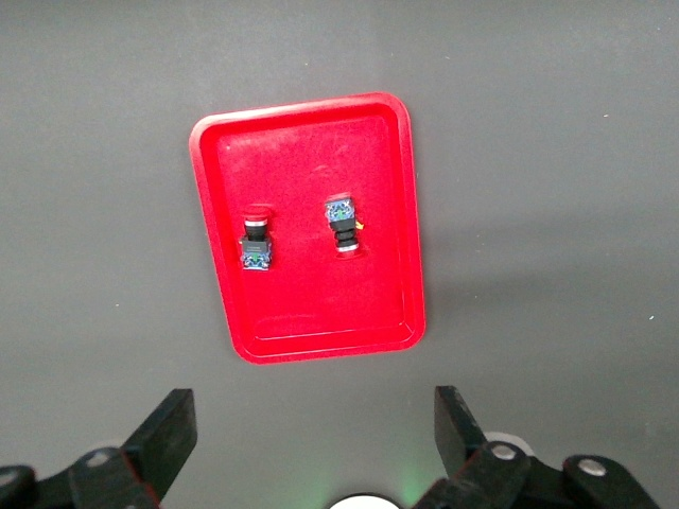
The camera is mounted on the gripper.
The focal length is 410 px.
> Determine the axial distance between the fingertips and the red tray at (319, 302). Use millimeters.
410
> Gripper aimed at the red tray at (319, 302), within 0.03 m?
No.
